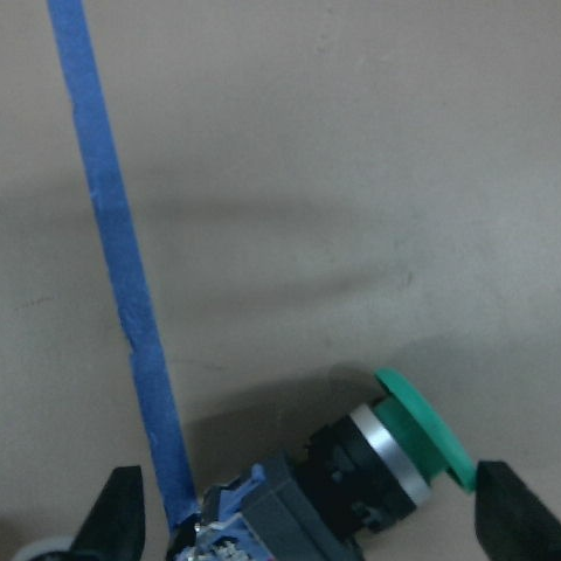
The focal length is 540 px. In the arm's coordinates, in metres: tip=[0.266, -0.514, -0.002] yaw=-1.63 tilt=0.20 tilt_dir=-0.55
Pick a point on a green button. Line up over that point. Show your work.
Green button: pixel (352, 466)
Spot straight below the gripper: (303, 477)
Error right in the image ≈ 0.011 m
Error up in the image ≈ 0.007 m
Image right, in the arm's axes = (cos(yaw), sin(yaw)) = (cos(-1.63), sin(-1.63)) = (-0.059, -0.998)
Image up, in the arm's axes = (-sin(yaw), cos(yaw)) = (0.998, -0.059)
Move = error right × image right + error up × image up = 0.011 × (-0.059, -0.998) + 0.007 × (0.998, -0.059) = (0.006, -0.011) m
Goal = tip + move = (0.266, -0.514) + (0.006, -0.011) = (0.272, -0.525) m
Length of the move = √(0.006² + (-0.011)²) = 0.013 m
Lined up already (within 0.02 m)? 0.013 < 0.02, so yes
